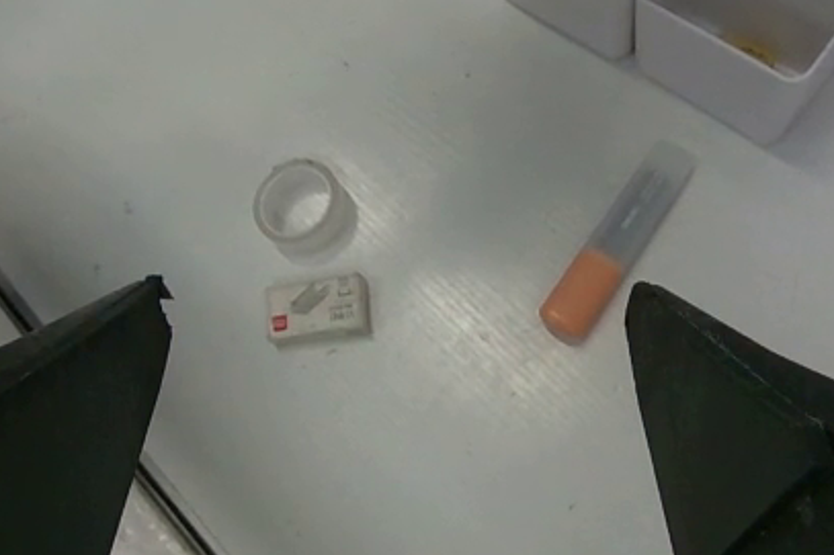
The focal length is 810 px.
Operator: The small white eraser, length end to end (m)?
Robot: 0.055
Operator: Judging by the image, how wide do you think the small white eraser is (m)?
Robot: 0.031
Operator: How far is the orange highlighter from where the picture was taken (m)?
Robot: 0.401
